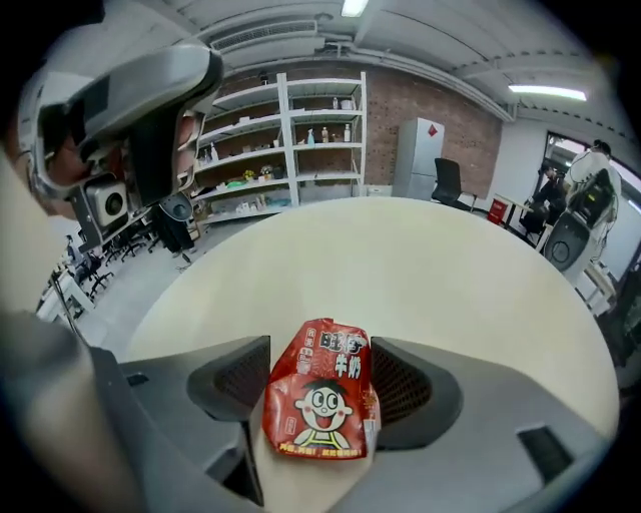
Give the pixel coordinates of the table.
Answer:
(401, 260)

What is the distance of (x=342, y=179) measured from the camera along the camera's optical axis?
2540 millimetres

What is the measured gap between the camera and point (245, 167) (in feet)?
7.234

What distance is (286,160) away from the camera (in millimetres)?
1782

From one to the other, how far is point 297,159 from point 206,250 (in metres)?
1.993

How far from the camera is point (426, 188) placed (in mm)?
2099

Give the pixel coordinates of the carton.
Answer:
(321,391)

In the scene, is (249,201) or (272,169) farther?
(249,201)

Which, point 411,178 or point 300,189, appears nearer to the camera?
point 411,178

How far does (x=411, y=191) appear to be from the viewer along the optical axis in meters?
2.163

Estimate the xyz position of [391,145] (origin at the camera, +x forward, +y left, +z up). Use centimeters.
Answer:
(214.6, -130.9, 204.4)

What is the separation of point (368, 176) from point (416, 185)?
0.876 metres

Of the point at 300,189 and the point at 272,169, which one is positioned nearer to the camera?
the point at 272,169

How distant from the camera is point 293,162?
1.812 m

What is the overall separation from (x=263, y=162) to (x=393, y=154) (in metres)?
2.272

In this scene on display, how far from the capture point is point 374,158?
2.312 m

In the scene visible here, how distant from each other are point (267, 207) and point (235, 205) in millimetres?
841

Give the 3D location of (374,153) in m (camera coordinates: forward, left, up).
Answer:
(2.252, -1.003, 1.892)

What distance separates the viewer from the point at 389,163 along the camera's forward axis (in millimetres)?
2359
